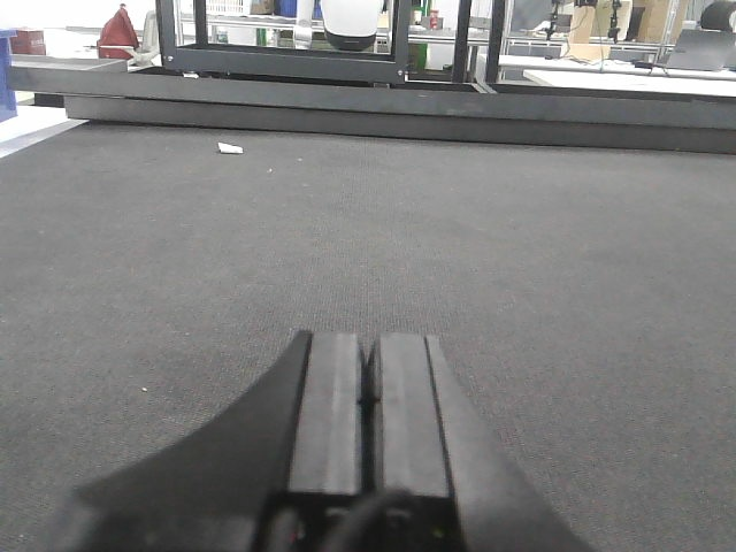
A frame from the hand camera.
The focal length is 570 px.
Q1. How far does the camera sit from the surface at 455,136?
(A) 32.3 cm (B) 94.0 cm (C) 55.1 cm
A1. (B) 94.0 cm

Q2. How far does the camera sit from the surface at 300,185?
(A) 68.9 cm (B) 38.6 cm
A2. (A) 68.9 cm

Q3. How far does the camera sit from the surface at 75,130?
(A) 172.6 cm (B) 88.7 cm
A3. (B) 88.7 cm

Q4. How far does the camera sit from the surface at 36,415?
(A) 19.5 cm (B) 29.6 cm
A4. (B) 29.6 cm

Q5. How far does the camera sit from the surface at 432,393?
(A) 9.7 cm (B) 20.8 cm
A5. (A) 9.7 cm

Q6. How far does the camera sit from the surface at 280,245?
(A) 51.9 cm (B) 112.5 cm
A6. (A) 51.9 cm

